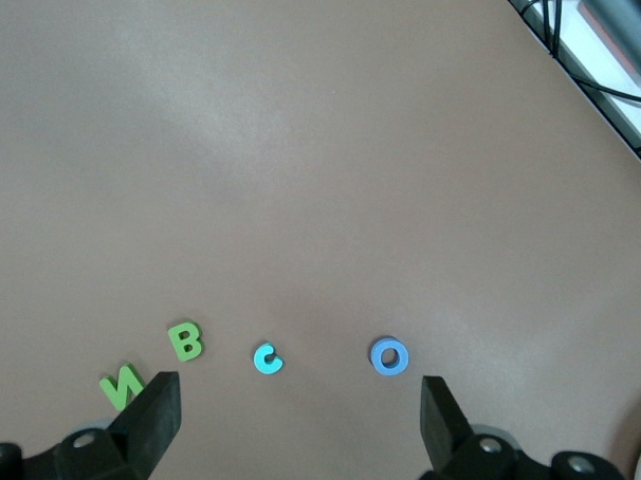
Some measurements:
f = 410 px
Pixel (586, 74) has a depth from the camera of 36.7 cm.
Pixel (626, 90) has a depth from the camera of 36.9 cm.
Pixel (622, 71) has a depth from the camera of 36.8 cm.
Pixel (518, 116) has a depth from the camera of 36.5 cm.
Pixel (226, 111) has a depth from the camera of 35.3 cm.
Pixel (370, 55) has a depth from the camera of 35.6 cm.
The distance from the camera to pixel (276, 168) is 35.8 cm.
